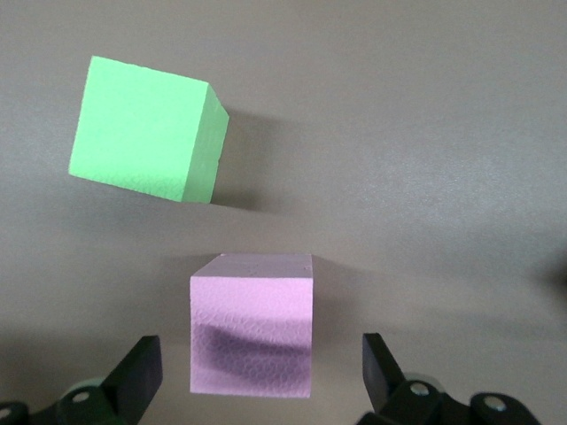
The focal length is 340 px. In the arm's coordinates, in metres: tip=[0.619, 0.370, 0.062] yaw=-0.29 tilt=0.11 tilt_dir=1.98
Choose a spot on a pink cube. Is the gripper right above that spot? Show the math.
Pink cube: pixel (252, 323)
Where the gripper would land: (265, 332)
Gap right in the image ≈ -0.006 m
Gap up in the image ≈ 0.005 m
Image right, in the arm's axes = (cos(yaw), sin(yaw)) = (cos(-0.29), sin(-0.29)) = (0.958, -0.286)
Image up, in the arm's axes = (-sin(yaw), cos(yaw)) = (0.286, 0.958)
Move = gap right · image right + gap up · image up = -0.006 · (0.958, -0.286) + 0.005 · (0.286, 0.958) = (-0.004, 0.007) m
Goal = tip + move = (0.619, 0.370) + (-0.004, 0.007) = (0.615, 0.377) m
Length of the move = √((-0.004)² + 0.007²) = 0.008 m
Lined up (within 0.02 m)? 0.008 < 0.02, so yes
